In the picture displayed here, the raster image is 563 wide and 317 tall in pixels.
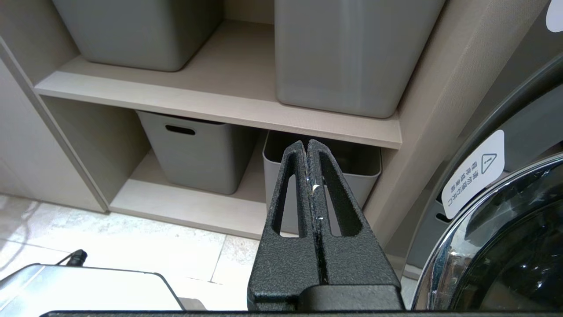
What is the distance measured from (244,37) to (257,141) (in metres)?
0.368

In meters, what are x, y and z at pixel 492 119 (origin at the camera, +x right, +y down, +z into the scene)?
(0.193, -0.037, 0.257)

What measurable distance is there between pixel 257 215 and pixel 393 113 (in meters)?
0.494

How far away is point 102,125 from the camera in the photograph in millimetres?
748

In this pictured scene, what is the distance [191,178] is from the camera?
865 mm

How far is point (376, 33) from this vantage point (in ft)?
1.383

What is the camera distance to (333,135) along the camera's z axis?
52.6 cm

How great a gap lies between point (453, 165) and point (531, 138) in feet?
0.325

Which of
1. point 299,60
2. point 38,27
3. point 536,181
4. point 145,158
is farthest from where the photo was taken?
point 145,158

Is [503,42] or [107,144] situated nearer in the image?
[503,42]

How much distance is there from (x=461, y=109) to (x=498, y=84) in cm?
5.0

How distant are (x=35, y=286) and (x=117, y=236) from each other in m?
0.342

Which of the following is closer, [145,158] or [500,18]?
[500,18]

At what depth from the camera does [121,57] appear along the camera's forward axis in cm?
60.2

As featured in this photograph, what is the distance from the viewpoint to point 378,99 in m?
0.511

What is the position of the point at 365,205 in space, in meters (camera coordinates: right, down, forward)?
(0.206, 0.116, 0.709)

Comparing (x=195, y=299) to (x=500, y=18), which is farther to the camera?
(x=195, y=299)

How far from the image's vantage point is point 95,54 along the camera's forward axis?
60.5 cm

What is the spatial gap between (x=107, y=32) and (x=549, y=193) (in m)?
0.706

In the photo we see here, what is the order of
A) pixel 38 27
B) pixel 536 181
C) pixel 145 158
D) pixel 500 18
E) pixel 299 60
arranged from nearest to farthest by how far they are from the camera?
1. pixel 536 181
2. pixel 500 18
3. pixel 299 60
4. pixel 38 27
5. pixel 145 158

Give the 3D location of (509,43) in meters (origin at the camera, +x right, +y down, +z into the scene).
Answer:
(0.256, -0.131, 0.315)

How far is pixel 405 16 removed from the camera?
399mm

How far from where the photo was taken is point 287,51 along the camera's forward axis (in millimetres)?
474
